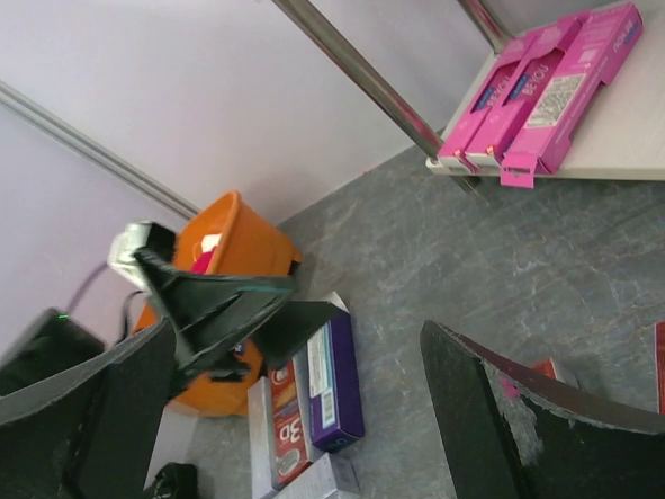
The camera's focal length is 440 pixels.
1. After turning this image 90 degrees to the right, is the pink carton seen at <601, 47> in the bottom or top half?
bottom
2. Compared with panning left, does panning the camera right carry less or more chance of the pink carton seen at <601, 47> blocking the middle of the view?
more
